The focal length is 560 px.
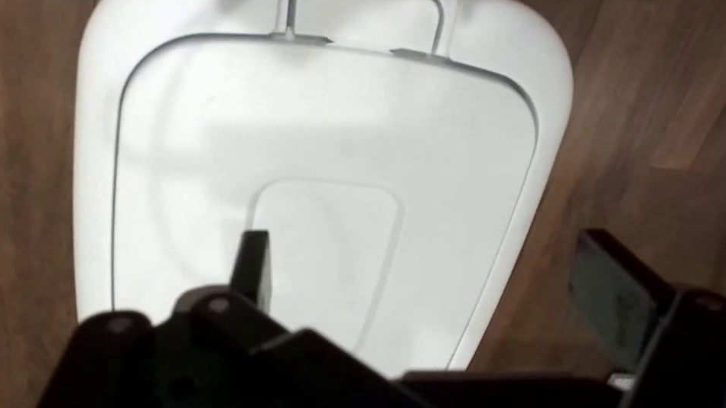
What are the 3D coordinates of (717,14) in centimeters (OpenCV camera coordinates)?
(61.8, -33.3, 103.3)

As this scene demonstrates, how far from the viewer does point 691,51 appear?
3.479 ft

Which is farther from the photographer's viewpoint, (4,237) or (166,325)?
(4,237)

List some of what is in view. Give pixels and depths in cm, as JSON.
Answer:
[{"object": "lid", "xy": [323, 118], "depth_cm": 32.9}]

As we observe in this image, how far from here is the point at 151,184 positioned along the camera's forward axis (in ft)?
1.073

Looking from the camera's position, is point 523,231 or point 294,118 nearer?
point 294,118

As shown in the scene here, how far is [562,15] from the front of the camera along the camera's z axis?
969mm

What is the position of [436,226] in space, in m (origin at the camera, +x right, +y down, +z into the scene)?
(0.050, 0.015, 0.392)

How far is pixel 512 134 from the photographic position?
1.208 feet

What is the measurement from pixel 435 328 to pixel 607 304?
310 mm

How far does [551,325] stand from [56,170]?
1.120m

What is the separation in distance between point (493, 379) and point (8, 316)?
1.182 meters

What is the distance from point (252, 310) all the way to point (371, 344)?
1.119 ft

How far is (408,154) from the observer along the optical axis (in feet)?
1.167

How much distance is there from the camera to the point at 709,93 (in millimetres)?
1118

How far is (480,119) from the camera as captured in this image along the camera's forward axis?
13.99 inches

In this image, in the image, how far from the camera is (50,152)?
88.8cm

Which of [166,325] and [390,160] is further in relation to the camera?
[390,160]
